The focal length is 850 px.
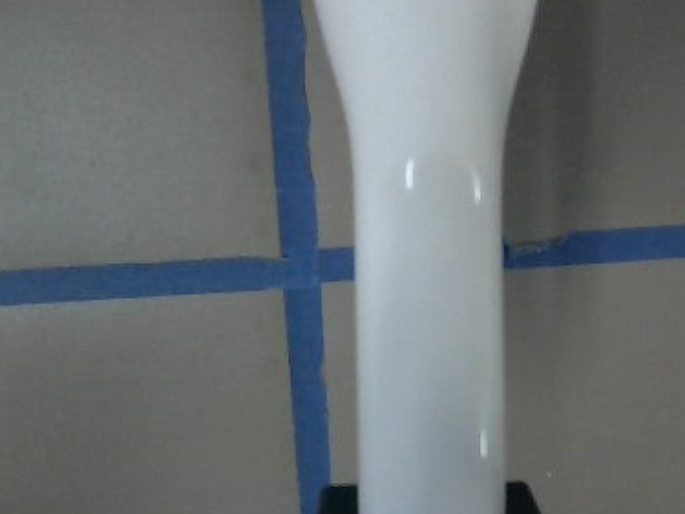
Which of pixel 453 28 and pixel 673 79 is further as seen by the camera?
pixel 673 79

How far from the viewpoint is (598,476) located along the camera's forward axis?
25.8 centimetres

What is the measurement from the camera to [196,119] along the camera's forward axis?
0.663 feet

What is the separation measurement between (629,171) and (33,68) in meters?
0.147

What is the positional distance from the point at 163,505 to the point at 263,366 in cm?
5.6

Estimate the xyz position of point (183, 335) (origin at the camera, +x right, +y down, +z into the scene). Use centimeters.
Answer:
(-4.2, 2.1, 22.7)

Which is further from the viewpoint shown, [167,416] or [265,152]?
[167,416]

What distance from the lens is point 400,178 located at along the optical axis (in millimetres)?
125

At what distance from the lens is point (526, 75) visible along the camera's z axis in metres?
0.202

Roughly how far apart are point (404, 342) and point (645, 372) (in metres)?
0.139

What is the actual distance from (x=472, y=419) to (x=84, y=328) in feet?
0.424

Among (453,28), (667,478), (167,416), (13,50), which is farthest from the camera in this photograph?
(667,478)

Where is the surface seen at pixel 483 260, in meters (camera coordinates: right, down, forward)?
(0.021, 0.001, 0.128)

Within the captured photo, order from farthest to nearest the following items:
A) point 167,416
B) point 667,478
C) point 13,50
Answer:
point 667,478
point 167,416
point 13,50

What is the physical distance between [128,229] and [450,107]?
0.115 meters

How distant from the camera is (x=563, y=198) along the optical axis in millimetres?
217

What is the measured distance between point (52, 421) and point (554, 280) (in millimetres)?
143

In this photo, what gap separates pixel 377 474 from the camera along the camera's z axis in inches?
5.24

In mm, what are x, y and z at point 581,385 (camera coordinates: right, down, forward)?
(69, 37, 243)

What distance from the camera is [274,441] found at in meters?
0.244

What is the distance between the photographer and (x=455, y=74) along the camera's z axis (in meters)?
0.121

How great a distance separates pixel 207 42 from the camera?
0.194 metres
